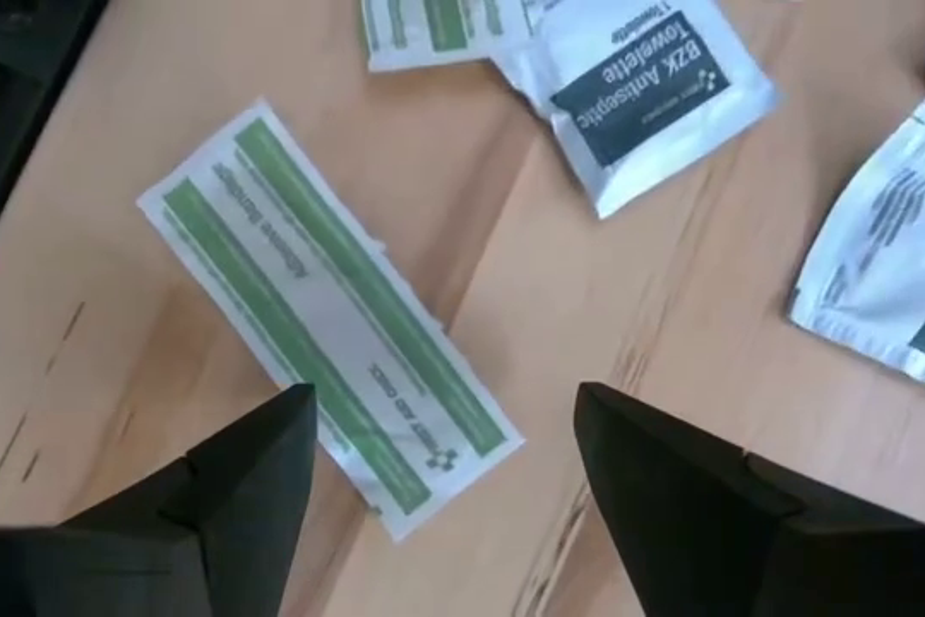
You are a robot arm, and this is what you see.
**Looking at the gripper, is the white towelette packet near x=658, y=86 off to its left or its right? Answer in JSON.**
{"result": "right"}

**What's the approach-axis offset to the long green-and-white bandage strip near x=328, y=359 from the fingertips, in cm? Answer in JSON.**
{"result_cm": 0.7}

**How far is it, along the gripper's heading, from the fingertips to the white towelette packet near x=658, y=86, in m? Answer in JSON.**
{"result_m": 0.034}

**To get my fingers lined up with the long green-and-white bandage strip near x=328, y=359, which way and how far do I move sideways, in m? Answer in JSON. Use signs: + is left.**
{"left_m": 0.025}

